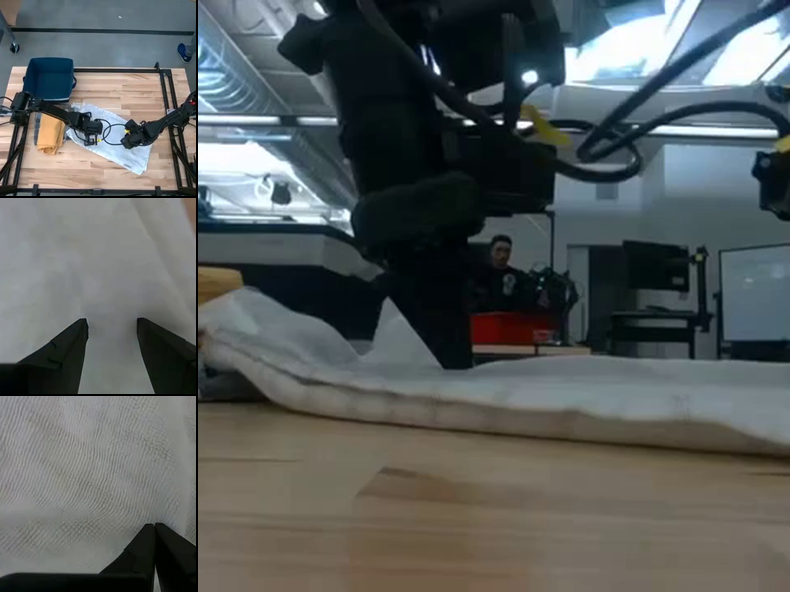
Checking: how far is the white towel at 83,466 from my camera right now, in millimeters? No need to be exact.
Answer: Approx. 107 mm
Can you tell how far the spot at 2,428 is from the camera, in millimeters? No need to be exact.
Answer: Approx. 112 mm
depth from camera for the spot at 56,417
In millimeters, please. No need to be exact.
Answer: Approx. 108 mm
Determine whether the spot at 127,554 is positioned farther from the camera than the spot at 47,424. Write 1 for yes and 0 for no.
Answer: 0
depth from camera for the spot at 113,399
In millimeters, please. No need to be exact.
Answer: Approx. 104 mm
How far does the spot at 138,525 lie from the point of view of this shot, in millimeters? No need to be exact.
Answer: Approx. 108 mm
